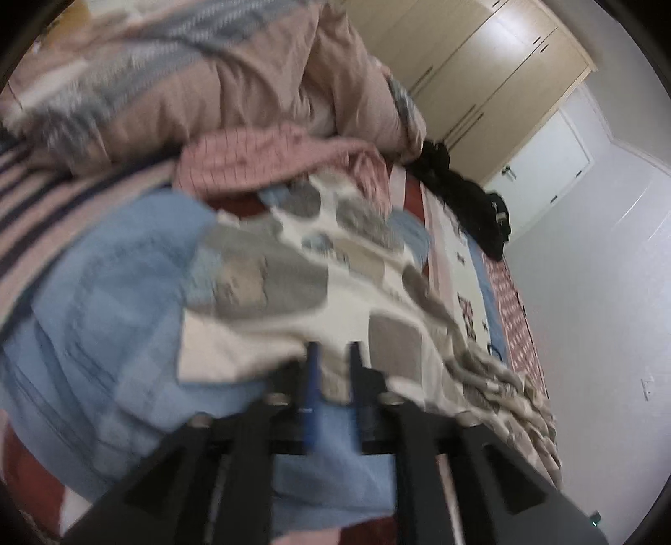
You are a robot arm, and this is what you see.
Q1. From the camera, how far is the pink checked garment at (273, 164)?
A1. 34.2 cm

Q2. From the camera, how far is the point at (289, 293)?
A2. 15.8 cm

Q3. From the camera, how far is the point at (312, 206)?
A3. 35.9 cm

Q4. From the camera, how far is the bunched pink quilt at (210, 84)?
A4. 24.4 cm

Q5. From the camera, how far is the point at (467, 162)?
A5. 164.1 cm

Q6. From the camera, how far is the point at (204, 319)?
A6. 13.1 cm

